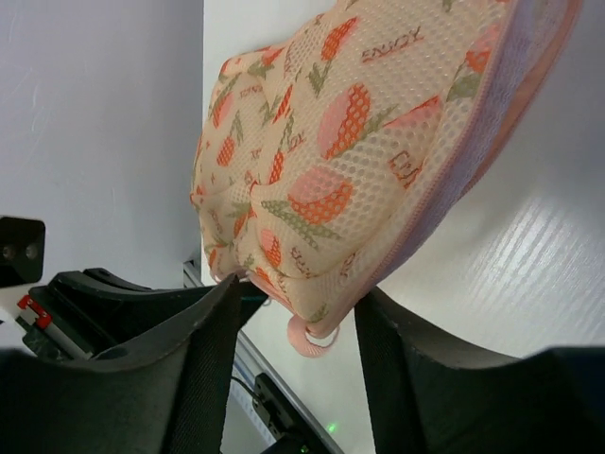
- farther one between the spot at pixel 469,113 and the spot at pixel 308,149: spot at pixel 308,149
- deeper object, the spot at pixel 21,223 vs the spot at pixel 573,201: spot at pixel 21,223
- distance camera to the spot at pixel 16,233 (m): 0.21
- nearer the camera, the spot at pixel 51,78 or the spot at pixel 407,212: spot at pixel 407,212
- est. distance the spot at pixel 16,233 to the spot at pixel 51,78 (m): 0.20
